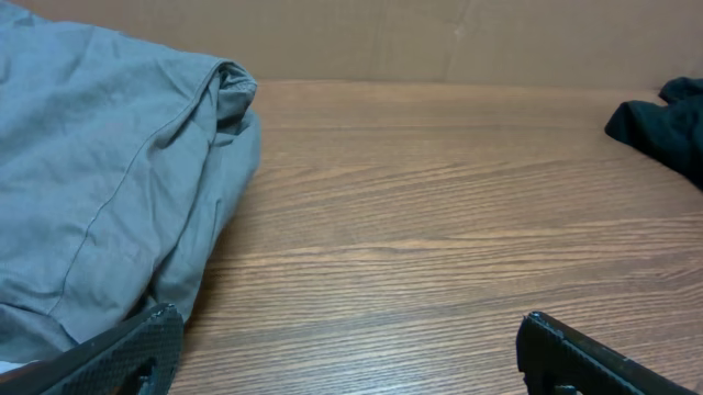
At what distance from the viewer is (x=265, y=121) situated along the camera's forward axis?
47.6 cm

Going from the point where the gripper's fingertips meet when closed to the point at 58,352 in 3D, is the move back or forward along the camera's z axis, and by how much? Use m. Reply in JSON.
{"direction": "forward", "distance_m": 0.058}

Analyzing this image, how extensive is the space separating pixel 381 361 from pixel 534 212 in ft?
0.841

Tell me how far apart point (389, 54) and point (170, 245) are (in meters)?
0.531

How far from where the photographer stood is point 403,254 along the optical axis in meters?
0.325

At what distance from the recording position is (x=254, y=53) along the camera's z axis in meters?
0.561

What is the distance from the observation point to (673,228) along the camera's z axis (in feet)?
1.330

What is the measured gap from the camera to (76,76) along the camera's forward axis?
0.729 ft

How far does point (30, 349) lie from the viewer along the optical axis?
0.517 ft

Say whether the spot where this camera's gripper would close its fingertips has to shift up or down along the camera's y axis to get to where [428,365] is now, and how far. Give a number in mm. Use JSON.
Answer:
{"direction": "down", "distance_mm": 83}

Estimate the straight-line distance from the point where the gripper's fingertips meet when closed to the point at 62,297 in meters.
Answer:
0.139

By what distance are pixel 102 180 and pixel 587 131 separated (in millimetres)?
657

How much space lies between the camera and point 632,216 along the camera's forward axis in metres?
0.413

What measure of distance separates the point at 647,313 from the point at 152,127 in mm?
412

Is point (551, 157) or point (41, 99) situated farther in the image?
point (551, 157)

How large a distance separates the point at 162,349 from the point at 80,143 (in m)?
0.162

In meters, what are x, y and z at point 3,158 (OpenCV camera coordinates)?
(-0.177, -0.020, 0.179)

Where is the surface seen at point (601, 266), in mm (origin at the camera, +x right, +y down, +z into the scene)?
(242, 66, 344)

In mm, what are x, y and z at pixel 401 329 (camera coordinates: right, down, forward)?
(36, 98, 266)

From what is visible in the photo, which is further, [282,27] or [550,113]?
[550,113]

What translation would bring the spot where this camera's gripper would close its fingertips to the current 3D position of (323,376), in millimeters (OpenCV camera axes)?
(-19, 84, 138)

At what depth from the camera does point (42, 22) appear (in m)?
0.286

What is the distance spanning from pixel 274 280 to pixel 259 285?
1.2cm

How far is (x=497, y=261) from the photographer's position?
0.332m

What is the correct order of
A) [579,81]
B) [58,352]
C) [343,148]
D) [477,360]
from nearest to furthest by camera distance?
[58,352] → [477,360] → [343,148] → [579,81]

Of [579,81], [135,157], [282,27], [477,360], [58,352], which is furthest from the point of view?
[579,81]

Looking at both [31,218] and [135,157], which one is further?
[135,157]
